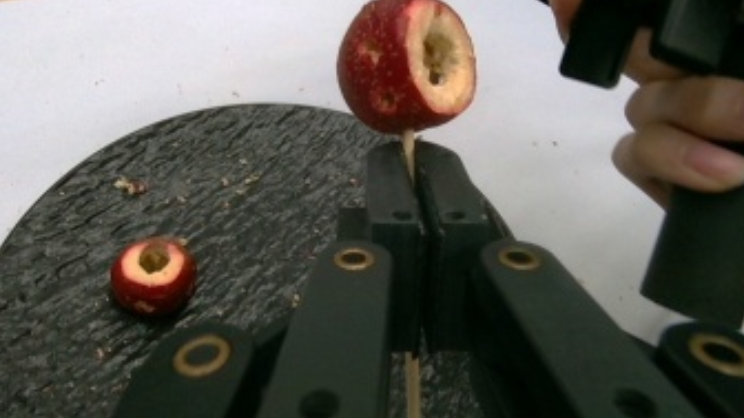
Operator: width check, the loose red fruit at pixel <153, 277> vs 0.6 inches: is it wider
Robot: yes
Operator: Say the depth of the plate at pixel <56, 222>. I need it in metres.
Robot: 0.189 metres
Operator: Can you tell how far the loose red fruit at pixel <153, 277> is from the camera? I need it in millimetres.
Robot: 171 millimetres
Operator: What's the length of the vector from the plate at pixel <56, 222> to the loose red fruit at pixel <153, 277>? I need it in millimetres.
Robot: 53 millimetres
